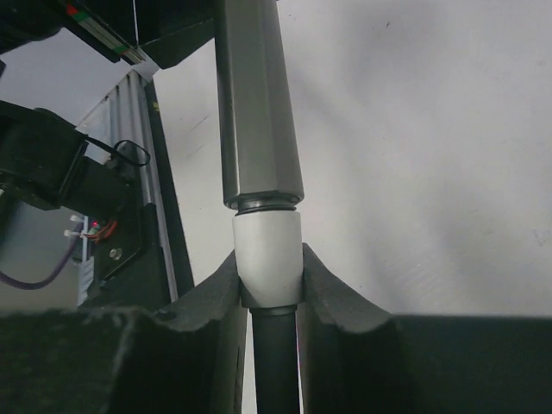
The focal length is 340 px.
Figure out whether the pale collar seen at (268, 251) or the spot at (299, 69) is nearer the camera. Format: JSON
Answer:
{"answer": "pale collar seen at (268, 251)"}
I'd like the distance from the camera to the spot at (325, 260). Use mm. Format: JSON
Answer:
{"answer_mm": 237}
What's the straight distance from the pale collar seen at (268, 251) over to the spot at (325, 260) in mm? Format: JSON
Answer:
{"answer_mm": 140}
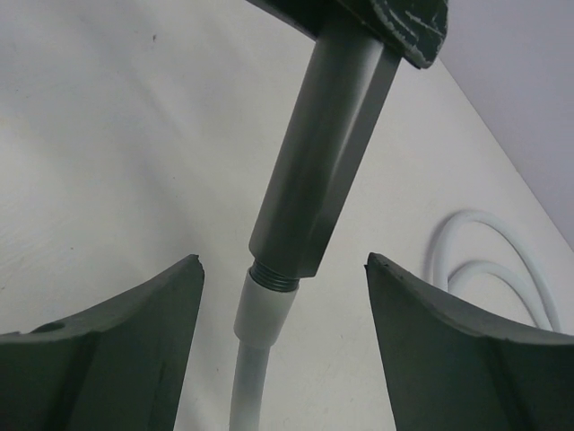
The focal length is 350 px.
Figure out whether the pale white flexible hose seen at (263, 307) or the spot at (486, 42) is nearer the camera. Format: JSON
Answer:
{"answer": "pale white flexible hose seen at (263, 307)"}
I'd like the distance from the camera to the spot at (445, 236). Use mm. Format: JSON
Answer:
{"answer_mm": 407}
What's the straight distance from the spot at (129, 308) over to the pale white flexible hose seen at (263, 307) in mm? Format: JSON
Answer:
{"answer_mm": 62}
